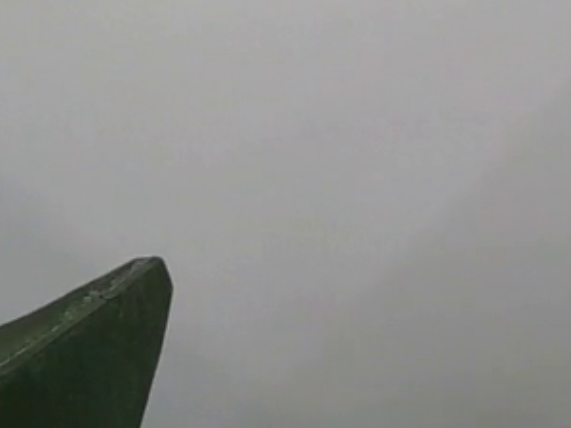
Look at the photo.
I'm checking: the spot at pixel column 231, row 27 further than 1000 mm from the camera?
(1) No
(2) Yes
1

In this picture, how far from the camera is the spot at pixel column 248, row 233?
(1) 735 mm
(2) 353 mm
1

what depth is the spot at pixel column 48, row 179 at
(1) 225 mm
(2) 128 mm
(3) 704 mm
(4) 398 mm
3

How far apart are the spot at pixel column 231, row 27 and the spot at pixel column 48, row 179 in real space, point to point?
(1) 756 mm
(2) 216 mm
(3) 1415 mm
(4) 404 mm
2

